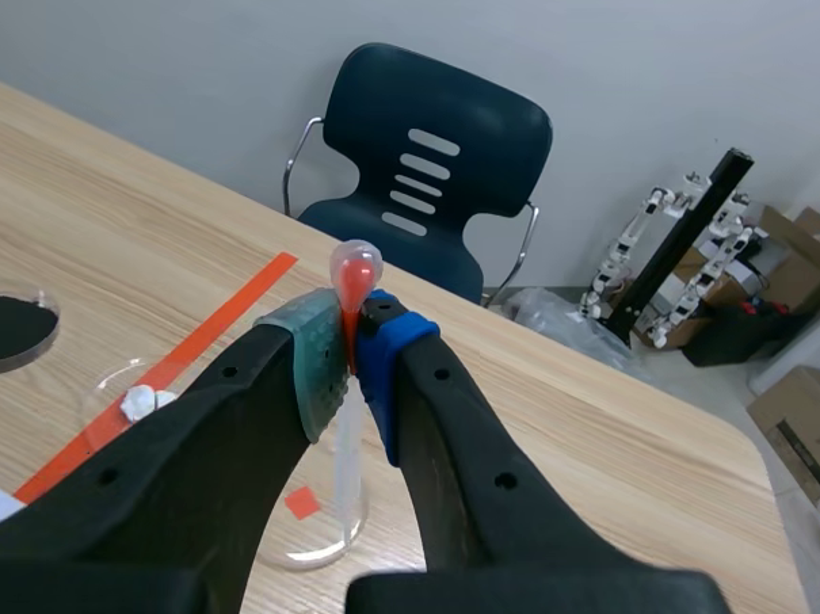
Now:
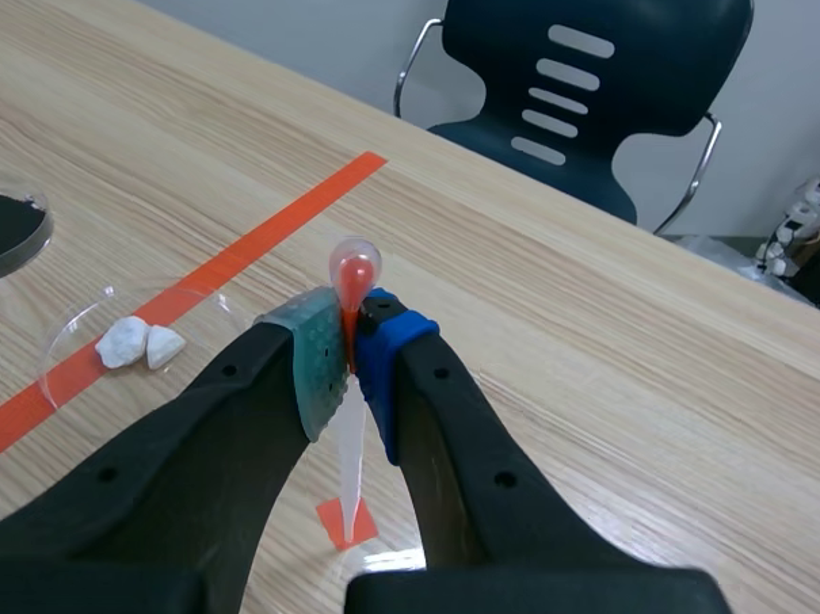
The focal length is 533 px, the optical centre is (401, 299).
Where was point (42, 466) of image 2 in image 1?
hidden
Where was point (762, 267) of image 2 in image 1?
[585, 312]
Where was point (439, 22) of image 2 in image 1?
[321, 120]
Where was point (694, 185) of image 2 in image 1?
[522, 255]
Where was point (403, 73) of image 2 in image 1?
[291, 161]
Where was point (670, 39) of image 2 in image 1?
[498, 147]
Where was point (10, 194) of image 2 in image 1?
[16, 296]
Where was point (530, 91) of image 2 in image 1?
[396, 177]
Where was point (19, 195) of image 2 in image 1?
[25, 297]
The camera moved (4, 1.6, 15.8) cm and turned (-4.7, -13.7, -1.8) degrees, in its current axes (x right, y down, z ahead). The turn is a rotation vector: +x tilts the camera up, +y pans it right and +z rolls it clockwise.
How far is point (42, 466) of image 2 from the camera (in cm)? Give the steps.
Match in image 1: hidden, so can't triangulate
Depth by eye ≈ 21.5 cm
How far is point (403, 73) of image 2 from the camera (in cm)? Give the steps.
Match in image 1: (291, 161)
Lens distortion: small
With the camera's turn undone = (291, 161) rotated by (4.7, 13.7, 1.8) degrees = (424, 115)
Parallax in y = 115 - 73 = 42 px
Pixels from centre = 115 - 299 = -184 px
Depth = (focal length × move down - pixels from centre × move ahead) / parallax = (533 × 1.6 - (-184) × 15.8) / 42 = (852.8 - (-2907.2)) / 42 = 3760 / 42 = 89.5 cm
